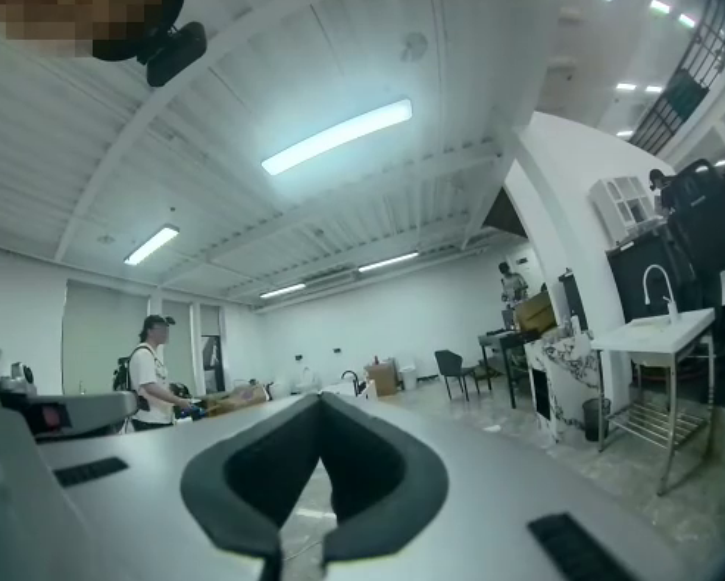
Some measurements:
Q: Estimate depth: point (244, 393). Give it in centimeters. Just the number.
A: 321.0
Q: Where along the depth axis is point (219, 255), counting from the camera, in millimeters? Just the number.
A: 2579
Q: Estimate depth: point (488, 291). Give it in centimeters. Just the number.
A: 425.3
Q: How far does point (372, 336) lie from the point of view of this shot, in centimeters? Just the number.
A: 444.5
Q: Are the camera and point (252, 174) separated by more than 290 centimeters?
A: No
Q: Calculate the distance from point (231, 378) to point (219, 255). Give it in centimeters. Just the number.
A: 276.2
